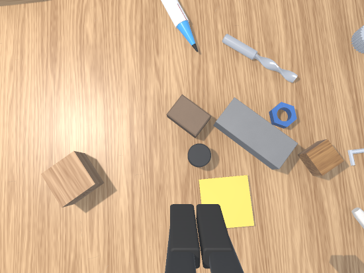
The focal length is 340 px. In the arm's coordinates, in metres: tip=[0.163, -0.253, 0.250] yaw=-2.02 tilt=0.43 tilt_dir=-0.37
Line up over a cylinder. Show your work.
Cylinder: at (199, 155)
Spot straight below the gripper: (186, 186)
Error right in the picture: about 0.014 m
Error up in the picture: about 0.035 m
Picture right, in the arm's axes = (cos(yaw), sin(yaw)) = (cos(-2.02), sin(-2.02)) = (-0.434, -0.901)
Picture up, in the arm's axes = (-sin(yaw), cos(yaw)) = (0.901, -0.434)
Move = error right * picture right + error up * picture up = 0.014 * (-0.434, -0.901) + 0.035 * (0.901, -0.434) = (0.025, -0.028) m
Goal = tip + move = (0.163, -0.253) + (0.025, -0.028) = (0.188, -0.281) m
Length of the move = sqrt(0.025^2 + (-0.028)^2) = 0.038 m
Lined up before the move (within 0.02 m)? 0.038 >= 0.02, so no
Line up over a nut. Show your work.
Nut: at (289, 112)
Spot straight below the gripper: (186, 186)
Error right in the picture: about 0.119 m
Error up in the picture: about 0.084 m
Picture right, in the arm's axes = (cos(yaw), sin(yaw)) = (cos(-2.02), sin(-2.02)) = (-0.434, -0.901)
Picture up, in the arm's axes = (-sin(yaw), cos(yaw)) = (0.901, -0.434)
Move = error right * picture right + error up * picture up = 0.119 * (-0.434, -0.901) + 0.084 * (0.901, -0.434) = (0.024, -0.144) m
Goal = tip + move = (0.163, -0.253) + (0.024, -0.144) = (0.187, -0.397) m
Length of the move = sqrt(0.024^2 + (-0.144)^2) = 0.146 m
Lined up before the move (within 0.02 m)? 0.146 >= 0.02, so no
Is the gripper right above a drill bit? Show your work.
Drill bit: at (254, 55)
Spot straight below the gripper: (186, 186)
Error right in the picture: about 0.083 m
Error up in the picture: about 0.153 m
Picture right, in the arm's axes = (cos(yaw), sin(yaw)) = (cos(-2.02), sin(-2.02)) = (-0.434, -0.901)
Picture up, in the arm's axes = (-sin(yaw), cos(yaw)) = (0.901, -0.434)
Move = error right * picture right + error up * picture up = 0.083 * (-0.434, -0.901) + 0.153 * (0.901, -0.434) = (0.102, -0.141) m
Goal = tip + move = (0.163, -0.253) + (0.102, -0.141) = (0.265, -0.394) m
Length of the move = sqrt(0.102^2 + (-0.141)^2) = 0.174 m
Lined up (within 0.02 m)? 0.174 >= 0.02, so no
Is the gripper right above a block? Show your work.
Block: at (188, 116)
Spot straight below the gripper: (186, 186)
Error right in the picture: about 0.003 m
Error up in the picture: about 0.079 m
Picture right, in the arm's axes = (cos(yaw), sin(yaw)) = (cos(-2.02), sin(-2.02)) = (-0.434, -0.901)
Picture up, in the arm's axes = (-sin(yaw), cos(yaw)) = (0.901, -0.434)
Move = error right * picture right + error up * picture up = 0.003 * (-0.434, -0.901) + 0.079 * (0.901, -0.434) = (0.070, -0.037) m
Goal = tip + move = (0.163, -0.253) + (0.070, -0.037) = (0.233, -0.290) m
Length of the move = sqrt(0.070^2 + (-0.037)^2) = 0.079 m
Lined up (within 0.02 m)? 0.079 >= 0.02, so no
